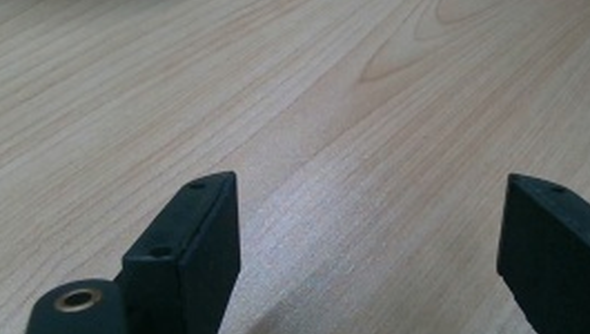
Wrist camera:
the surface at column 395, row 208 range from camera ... 136 mm
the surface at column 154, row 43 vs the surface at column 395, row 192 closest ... the surface at column 395, row 192
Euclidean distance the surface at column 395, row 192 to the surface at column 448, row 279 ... 29 mm
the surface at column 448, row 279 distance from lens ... 123 mm
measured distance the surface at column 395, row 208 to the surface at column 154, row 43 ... 107 mm
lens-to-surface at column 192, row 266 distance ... 73 mm
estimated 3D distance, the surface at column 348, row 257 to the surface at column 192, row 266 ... 63 mm
